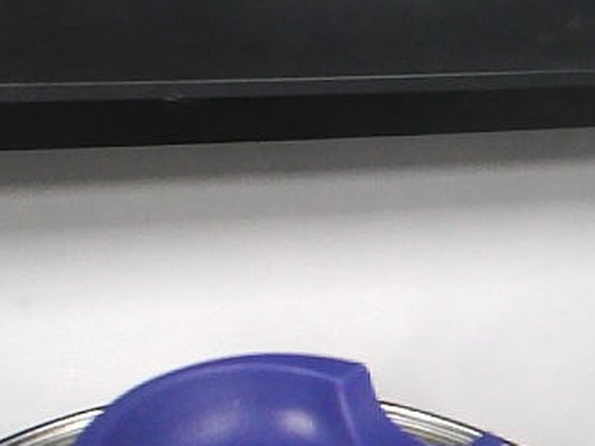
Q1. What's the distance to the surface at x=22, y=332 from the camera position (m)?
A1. The surface at x=22, y=332 sits about 0.380 m away.

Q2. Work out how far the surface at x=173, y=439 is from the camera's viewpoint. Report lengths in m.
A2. Close to 0.126 m.

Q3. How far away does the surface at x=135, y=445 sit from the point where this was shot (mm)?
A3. Around 123 mm.

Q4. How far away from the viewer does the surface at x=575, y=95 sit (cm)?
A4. Around 34.7 cm.

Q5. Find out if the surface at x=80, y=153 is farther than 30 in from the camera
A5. nope

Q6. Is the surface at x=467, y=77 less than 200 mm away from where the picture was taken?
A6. nope

